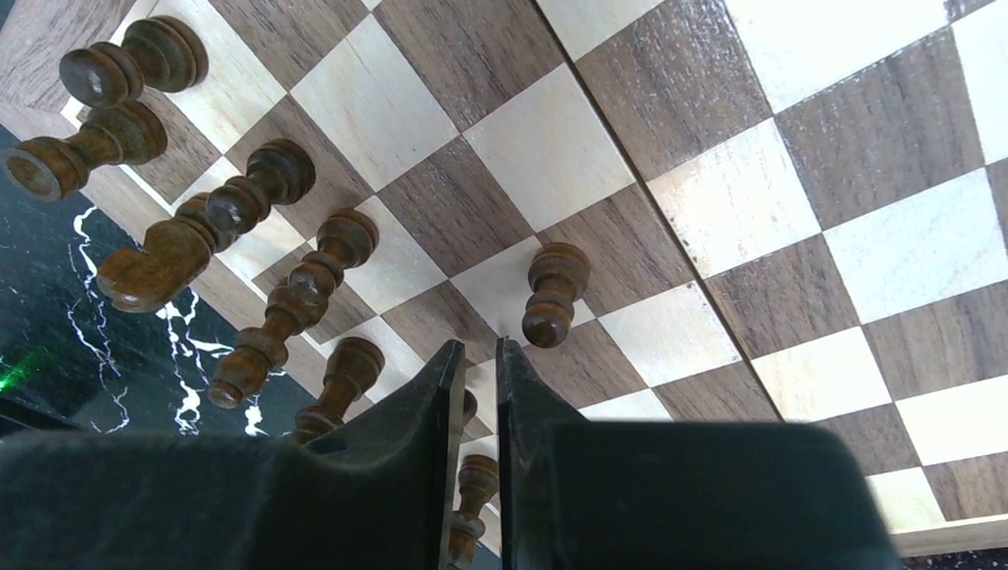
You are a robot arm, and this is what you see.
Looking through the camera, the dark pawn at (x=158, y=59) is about 110 millimetres away.
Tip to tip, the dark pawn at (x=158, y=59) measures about 29 millimetres.
